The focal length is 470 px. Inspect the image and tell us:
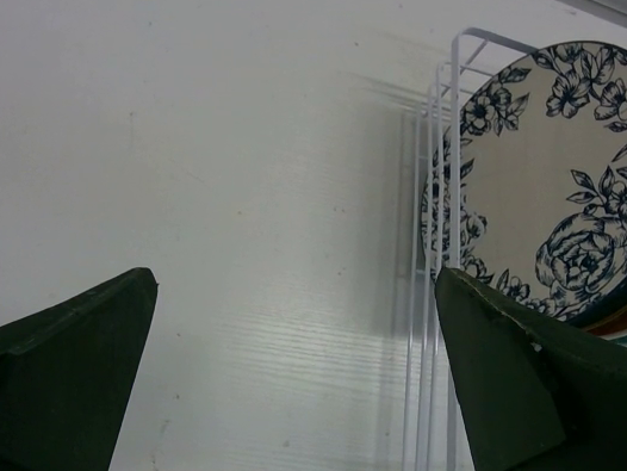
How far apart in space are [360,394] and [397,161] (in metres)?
0.217

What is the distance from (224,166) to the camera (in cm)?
39.9

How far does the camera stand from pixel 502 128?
0.373 metres

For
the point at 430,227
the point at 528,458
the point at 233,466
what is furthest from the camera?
the point at 430,227

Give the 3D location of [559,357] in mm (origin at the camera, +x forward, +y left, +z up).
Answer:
(78, -41, -20)

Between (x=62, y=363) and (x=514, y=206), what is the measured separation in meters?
0.326

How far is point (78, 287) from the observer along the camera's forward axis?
1.129 ft

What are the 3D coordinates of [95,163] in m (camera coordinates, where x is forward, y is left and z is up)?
(0.369, 0.174, 0.057)

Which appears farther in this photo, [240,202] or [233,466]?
[240,202]

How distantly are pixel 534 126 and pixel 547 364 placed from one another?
310mm

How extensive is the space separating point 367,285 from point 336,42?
0.803 ft

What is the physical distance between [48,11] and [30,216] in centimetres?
18.1

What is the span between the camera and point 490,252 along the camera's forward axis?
14.17 inches

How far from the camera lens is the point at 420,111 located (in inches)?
18.61

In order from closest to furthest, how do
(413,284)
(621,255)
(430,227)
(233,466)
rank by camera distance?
(621,255), (233,466), (430,227), (413,284)

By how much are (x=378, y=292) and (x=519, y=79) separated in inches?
8.18

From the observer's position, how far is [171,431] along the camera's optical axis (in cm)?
34.0

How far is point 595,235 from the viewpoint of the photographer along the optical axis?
0.286 metres

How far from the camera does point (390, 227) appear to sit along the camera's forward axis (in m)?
0.432

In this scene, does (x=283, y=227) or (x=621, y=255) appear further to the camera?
(x=283, y=227)

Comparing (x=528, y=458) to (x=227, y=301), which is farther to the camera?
(x=227, y=301)

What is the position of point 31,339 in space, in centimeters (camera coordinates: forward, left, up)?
(8.8, 5.4, -2.0)

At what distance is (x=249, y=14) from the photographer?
44.3 centimetres
